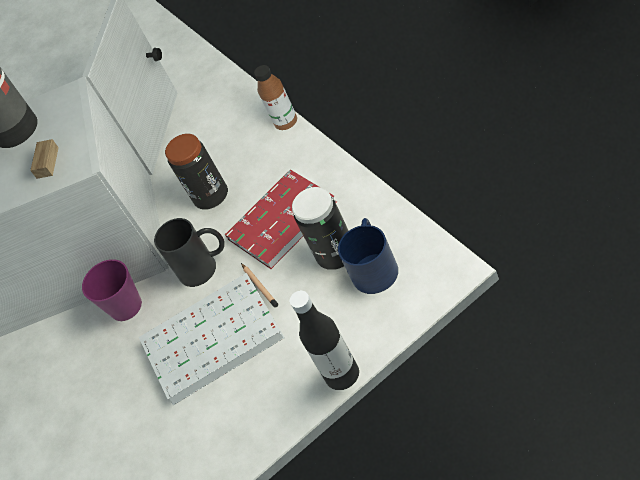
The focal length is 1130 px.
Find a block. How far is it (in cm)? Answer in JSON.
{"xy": [44, 159], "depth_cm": 192.2}
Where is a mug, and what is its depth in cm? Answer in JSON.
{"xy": [365, 250], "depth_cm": 198.1}
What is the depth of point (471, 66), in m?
3.519
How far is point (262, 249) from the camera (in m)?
2.056
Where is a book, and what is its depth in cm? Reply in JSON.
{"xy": [210, 338], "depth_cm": 196.6}
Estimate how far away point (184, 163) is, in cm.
207.1
